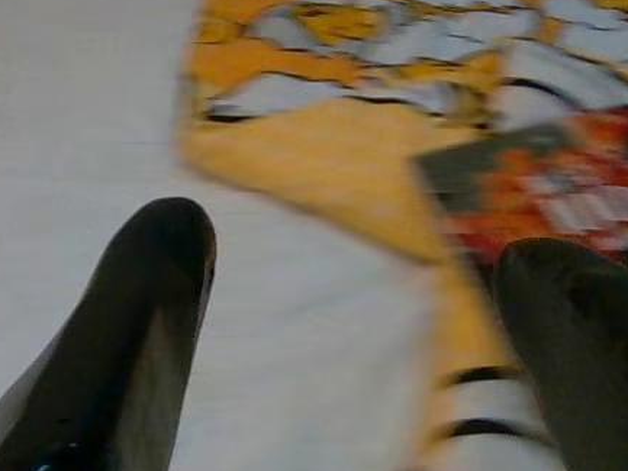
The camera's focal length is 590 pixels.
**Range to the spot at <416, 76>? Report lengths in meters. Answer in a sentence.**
In camera coordinates, the spot at <416, 76> has a depth of 0.474 meters.

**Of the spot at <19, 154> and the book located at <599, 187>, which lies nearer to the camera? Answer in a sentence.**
In this photo, of the spot at <19, 154> and the book located at <599, 187>, the one closer to the camera is the book located at <599, 187>.

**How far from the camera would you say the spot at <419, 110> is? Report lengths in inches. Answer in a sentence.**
The spot at <419, 110> is at a depth of 14.9 inches.

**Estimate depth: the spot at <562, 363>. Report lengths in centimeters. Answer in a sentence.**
The spot at <562, 363> sits 8.2 centimeters from the camera.

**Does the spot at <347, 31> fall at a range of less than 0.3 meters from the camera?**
No

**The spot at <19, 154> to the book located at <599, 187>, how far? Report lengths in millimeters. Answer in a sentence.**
The direct distance between the spot at <19, 154> and the book located at <599, 187> works out to 379 millimeters.

